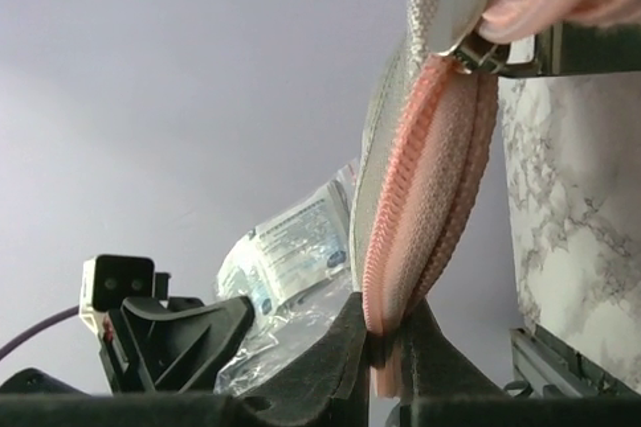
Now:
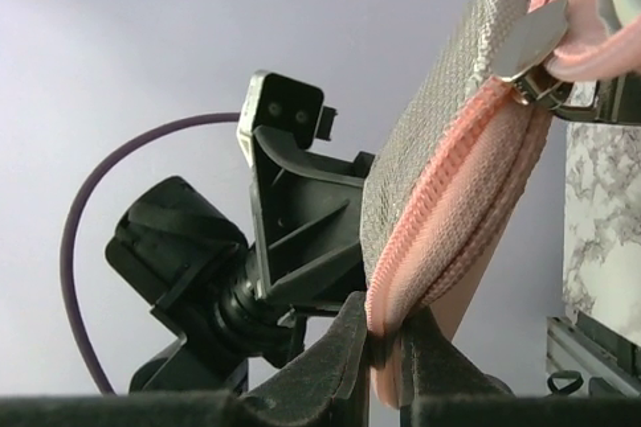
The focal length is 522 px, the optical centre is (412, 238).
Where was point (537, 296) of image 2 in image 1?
[497, 309]
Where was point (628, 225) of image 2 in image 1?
[554, 231]
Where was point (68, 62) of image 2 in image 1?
[10, 127]
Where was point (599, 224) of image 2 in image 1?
[535, 232]
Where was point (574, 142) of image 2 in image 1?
[509, 154]
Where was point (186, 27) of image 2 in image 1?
[125, 81]
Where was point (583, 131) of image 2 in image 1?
[514, 143]
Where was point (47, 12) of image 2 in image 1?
out of view
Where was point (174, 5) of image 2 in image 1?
[112, 62]
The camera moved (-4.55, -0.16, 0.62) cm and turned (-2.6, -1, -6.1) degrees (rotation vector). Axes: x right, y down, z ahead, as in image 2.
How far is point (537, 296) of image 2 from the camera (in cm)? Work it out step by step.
Match in image 1: (497, 309)
Lens distortion: small
Without the rotation = (497, 309) rotated by (2.6, 1, 6.1) degrees = (499, 294)
Shift in x = 499 − 537 = -38 px
Pixels from centre = 499 − 412 = 87 px
Depth = (focal length × move right − pixels from centre × move ahead) / shift = (522 × (-4.55) − 87 × 0.62) / (-38) = (-2375.1 − 53.94) / (-38) = -2429.04 / (-38) = 63.9 cm
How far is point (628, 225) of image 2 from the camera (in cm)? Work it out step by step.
Match in image 1: (554, 231)
Lens distortion: small
Without the rotation = (554, 231) rotated by (2.6, 1, 6.1) degrees = (565, 223)
Shift in x = 565 − 628 = -63 px
Pixels from centre = 565 − 412 = 153 px
Depth = (focal length × move right − pixels from centre × move ahead) / shift = (522 × (-4.55) − 153 × 0.62) / (-63) = (-2375.1 − 94.86) / (-63) = -2469.96 / (-63) = 39.2 cm
